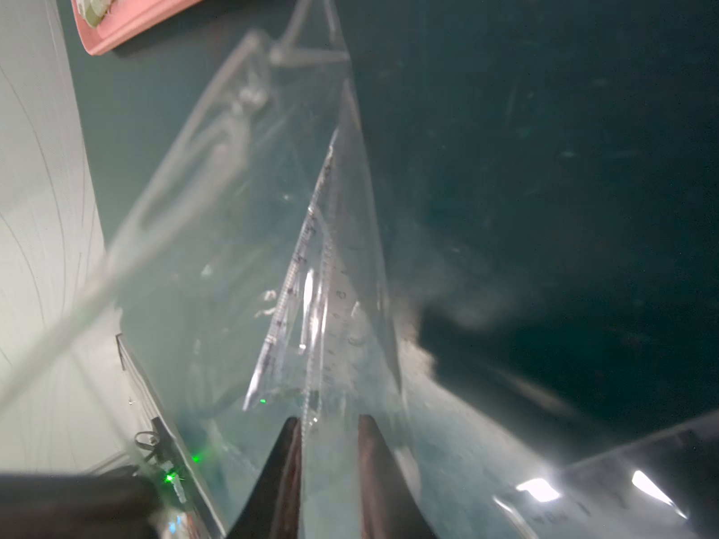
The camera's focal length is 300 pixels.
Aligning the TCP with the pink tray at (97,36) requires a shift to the left.
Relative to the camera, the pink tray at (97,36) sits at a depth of 25.7 centimetres.
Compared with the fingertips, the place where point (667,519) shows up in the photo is lower.
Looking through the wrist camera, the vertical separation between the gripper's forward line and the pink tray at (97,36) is 13.5 centimetres up.
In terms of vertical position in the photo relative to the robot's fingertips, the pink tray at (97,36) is further up.
